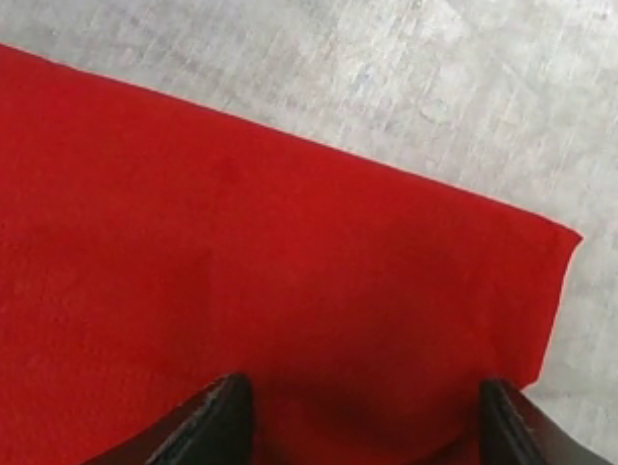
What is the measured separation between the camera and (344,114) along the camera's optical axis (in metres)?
0.172

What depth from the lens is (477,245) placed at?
157 millimetres

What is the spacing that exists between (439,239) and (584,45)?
64 mm

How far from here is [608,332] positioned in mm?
164

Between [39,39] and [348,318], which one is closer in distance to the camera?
[348,318]

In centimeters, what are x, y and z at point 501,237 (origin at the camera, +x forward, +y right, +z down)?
(15.9, 3.9, 0.1)

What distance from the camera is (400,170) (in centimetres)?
16.3

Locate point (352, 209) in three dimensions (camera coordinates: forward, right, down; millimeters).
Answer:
(157, 9, -4)

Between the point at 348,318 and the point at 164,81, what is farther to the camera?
the point at 164,81

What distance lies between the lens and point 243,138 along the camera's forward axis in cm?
16.2

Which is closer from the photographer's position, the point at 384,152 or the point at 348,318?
the point at 348,318

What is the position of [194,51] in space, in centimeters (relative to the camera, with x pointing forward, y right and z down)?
(17.3, -2.3, -3.7)

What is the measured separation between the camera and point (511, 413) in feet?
0.384

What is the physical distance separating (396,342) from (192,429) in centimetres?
4.9

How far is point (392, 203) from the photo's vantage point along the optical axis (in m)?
0.157

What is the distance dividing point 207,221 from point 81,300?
0.089 ft

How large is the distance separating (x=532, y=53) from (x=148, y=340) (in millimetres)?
105

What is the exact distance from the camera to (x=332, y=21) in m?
0.177

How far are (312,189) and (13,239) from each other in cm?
5.6

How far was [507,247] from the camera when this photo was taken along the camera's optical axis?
0.519 ft

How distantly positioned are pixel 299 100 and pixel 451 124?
33 millimetres
